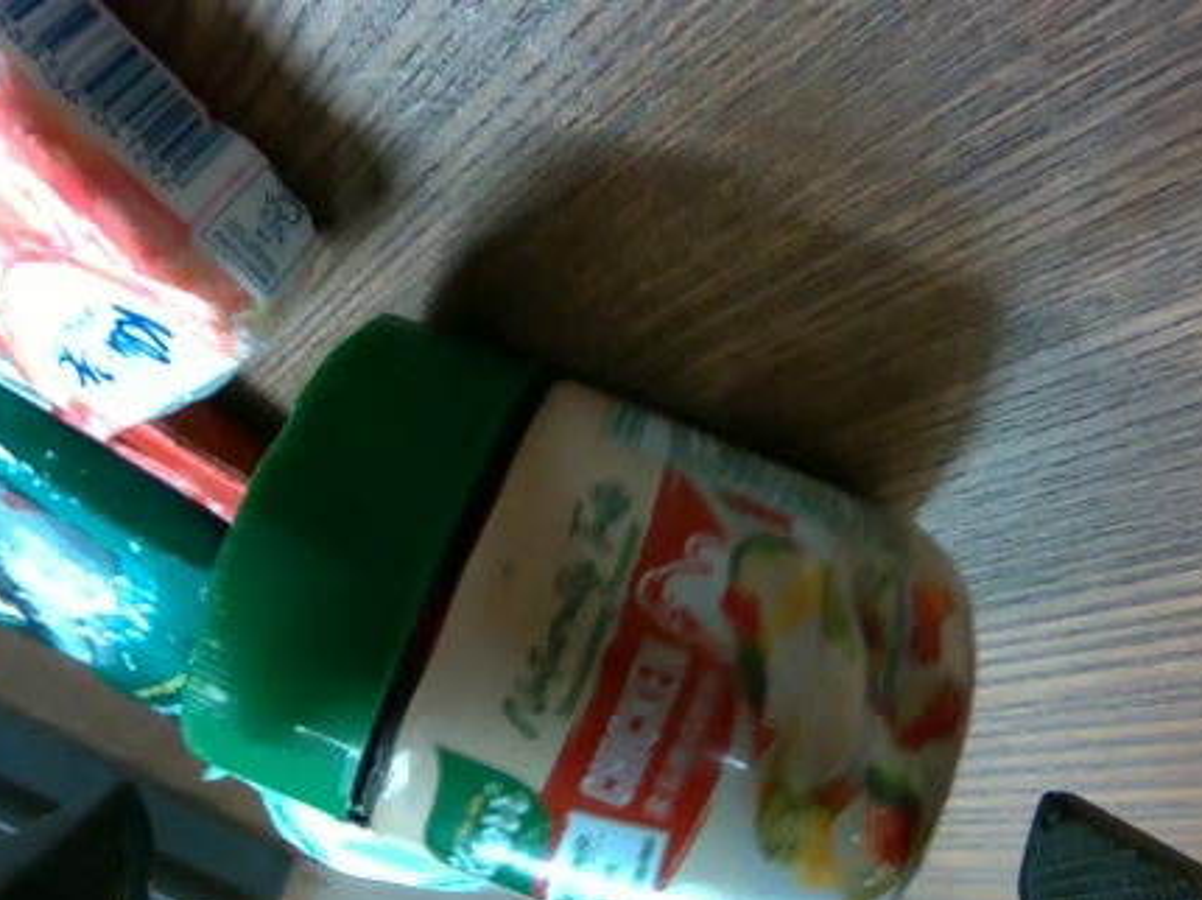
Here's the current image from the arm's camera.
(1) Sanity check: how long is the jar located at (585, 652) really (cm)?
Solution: I'd guess 8.7 centimeters.
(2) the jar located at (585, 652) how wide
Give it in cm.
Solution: Something like 6.0 centimeters.
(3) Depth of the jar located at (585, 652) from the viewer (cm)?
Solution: The camera is 9.8 centimeters from the jar located at (585, 652).
